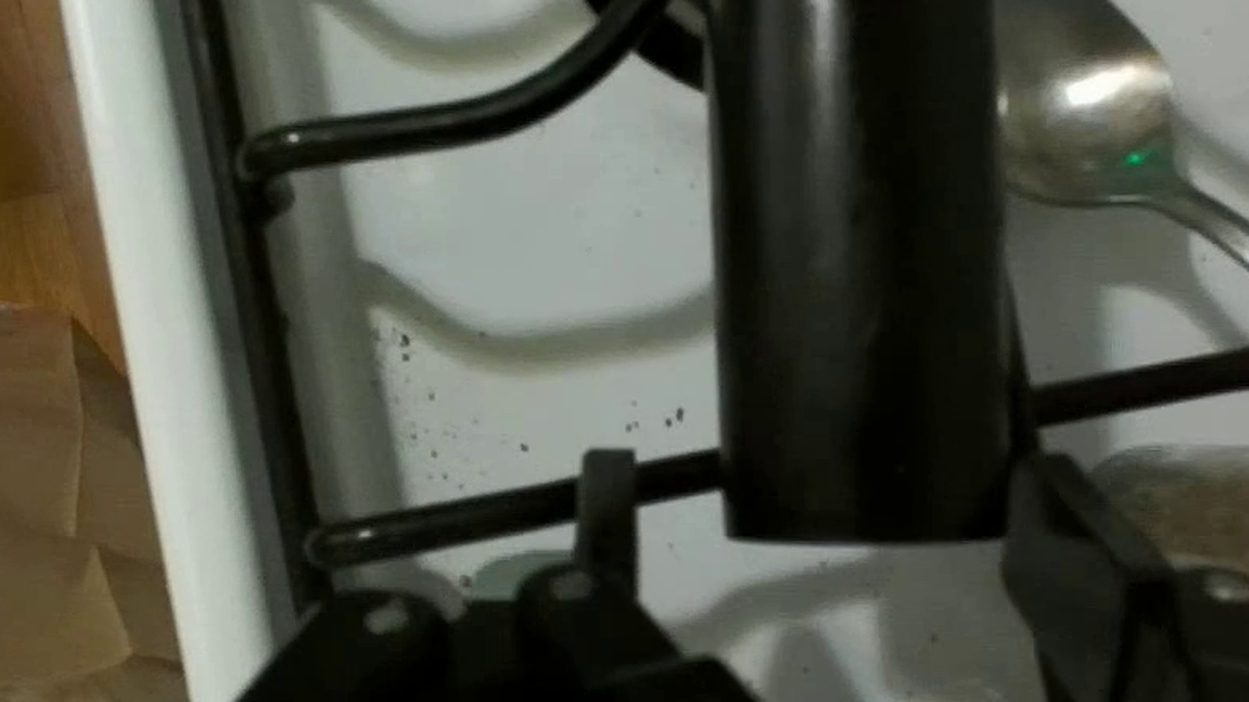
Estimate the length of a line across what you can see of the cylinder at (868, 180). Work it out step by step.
Physical size ≈ 3.6 cm
Endpoints: (713, 188), (998, 175)
Size in the image = √((998 − 713)² + (188 − 175)²) = 285 px
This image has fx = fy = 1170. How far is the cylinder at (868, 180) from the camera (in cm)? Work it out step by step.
Distance = focal length × physical size / size in the image = 1170 × 3.6 / 285 = 14.8 cm
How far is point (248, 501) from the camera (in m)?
0.194
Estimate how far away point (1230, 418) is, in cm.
23.2
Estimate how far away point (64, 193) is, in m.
1.094
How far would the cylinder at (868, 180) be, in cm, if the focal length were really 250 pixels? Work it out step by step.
Distance = focal length × physical size / size in the image = 250 × 3.6 / 285 = 3.2 cm
